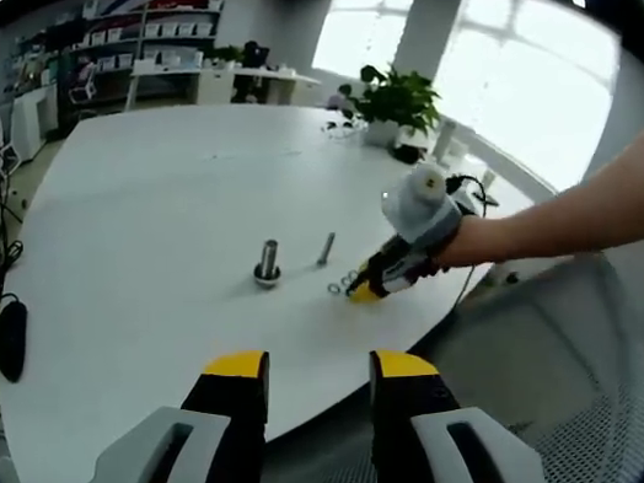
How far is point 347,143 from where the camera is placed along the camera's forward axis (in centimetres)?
93.9

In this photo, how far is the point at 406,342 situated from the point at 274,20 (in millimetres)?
6085

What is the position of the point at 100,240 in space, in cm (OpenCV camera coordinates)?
(-35.0, 0.0, 30.1)

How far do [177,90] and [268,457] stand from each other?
512.5cm

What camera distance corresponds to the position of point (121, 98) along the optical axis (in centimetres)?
310.2

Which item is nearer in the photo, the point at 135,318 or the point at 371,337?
the point at 135,318

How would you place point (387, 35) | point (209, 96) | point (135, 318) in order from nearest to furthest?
point (135, 318)
point (209, 96)
point (387, 35)

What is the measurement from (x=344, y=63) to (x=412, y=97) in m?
3.299

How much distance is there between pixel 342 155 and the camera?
0.809 meters

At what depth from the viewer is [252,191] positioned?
510 millimetres

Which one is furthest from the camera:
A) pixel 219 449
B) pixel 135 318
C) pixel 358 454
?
pixel 135 318

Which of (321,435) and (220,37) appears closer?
(321,435)

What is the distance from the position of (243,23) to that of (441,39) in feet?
13.156

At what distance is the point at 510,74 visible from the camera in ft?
5.455

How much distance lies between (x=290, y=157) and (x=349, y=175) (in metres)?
0.169

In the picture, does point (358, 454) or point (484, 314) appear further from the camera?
point (484, 314)

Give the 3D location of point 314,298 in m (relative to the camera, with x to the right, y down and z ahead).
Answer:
(-0.011, 0.077, 0.348)

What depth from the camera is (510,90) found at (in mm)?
1742

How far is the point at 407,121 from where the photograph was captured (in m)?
0.917

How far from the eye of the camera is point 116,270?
276 mm

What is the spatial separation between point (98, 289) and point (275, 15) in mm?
6035

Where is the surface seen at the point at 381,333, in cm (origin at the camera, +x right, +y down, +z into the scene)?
(8.0, 12.4, 32.9)

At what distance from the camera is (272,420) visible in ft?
0.692
